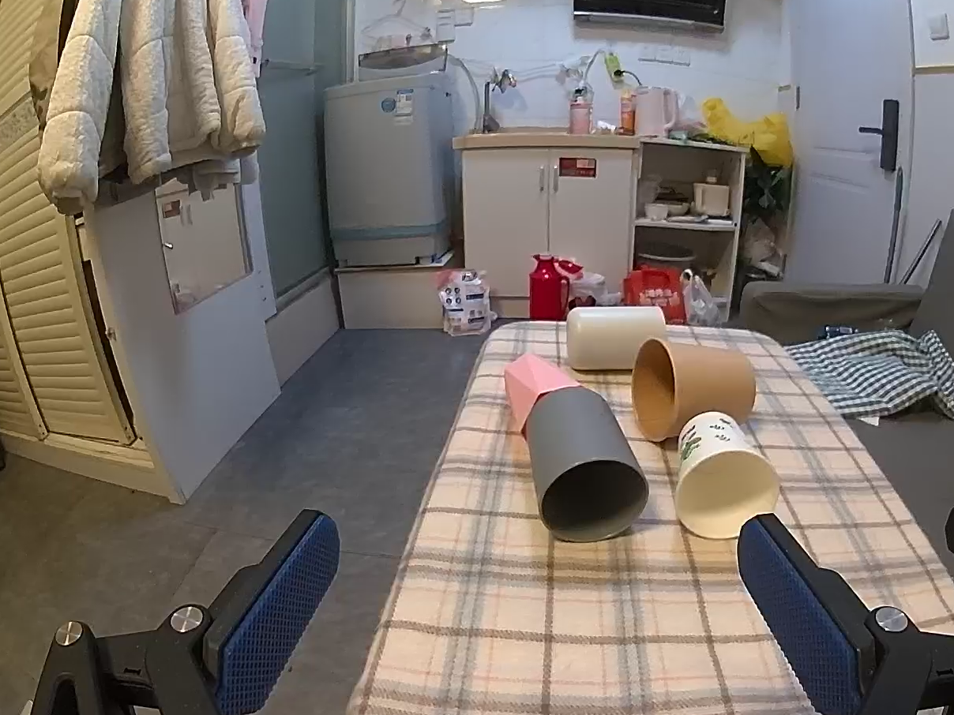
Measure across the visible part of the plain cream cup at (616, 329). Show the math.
True size ≈ 7.2 cm
Opposite edges: (616, 306), (616, 372)
Apparent size = 372 − 306 = 66 px
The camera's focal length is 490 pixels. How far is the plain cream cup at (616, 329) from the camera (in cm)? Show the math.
Depth = focal length × true size / apparent size = 490 × 7.2 / 66 = 53.5 cm
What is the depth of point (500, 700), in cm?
21.1
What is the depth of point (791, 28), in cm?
169.2
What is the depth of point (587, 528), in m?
0.33
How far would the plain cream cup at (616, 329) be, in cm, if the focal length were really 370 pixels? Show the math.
Depth = focal length × true size / apparent size = 370 × 7.2 / 66 = 40.4 cm
